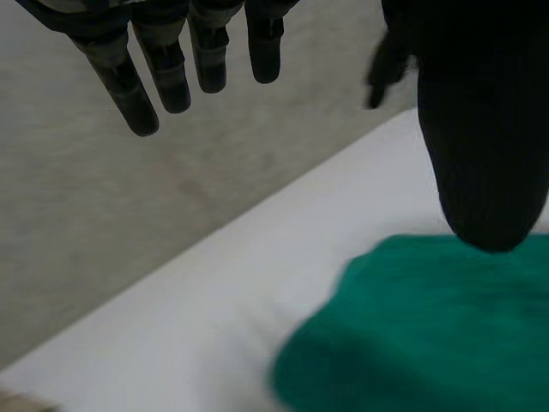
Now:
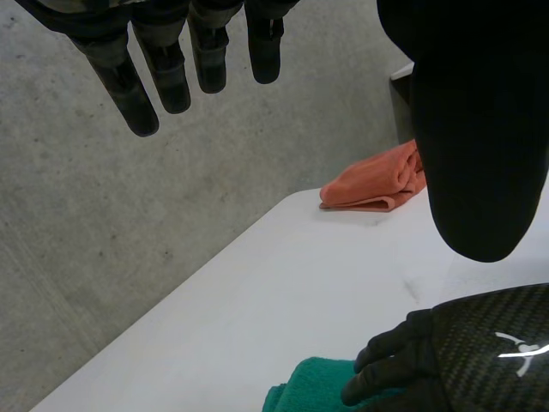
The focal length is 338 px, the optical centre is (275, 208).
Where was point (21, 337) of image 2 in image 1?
[152, 210]
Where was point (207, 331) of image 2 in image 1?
[305, 219]
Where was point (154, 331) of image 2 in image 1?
[258, 221]
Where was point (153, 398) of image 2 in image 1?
[251, 265]
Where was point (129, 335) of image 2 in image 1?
[237, 223]
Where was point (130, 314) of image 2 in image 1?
[239, 207]
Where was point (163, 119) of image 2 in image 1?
hidden
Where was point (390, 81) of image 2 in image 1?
out of view
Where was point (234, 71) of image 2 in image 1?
out of view
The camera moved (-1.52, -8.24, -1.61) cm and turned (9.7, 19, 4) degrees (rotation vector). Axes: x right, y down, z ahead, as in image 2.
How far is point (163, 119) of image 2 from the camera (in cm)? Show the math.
Same point in image 1: hidden, so can't triangulate
Estimated depth ≈ 75.5 cm
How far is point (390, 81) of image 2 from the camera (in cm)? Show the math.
Same point in image 1: out of view, so can't triangulate
Estimated depth ≈ 166.0 cm
